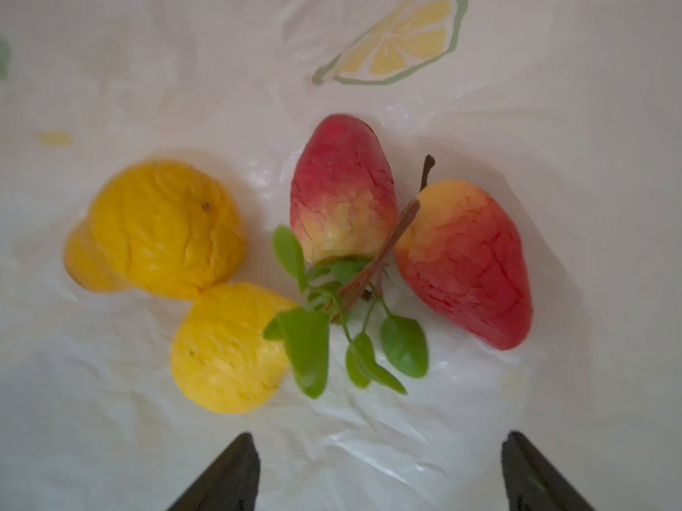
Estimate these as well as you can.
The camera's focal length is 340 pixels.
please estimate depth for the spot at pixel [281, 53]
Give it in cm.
Depth: 23.0 cm.
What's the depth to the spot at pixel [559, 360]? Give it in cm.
The spot at pixel [559, 360] sits about 14.7 cm away.
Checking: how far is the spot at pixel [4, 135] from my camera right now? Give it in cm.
Maybe 28.2 cm.
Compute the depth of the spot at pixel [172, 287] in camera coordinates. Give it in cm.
Approximately 17.6 cm.
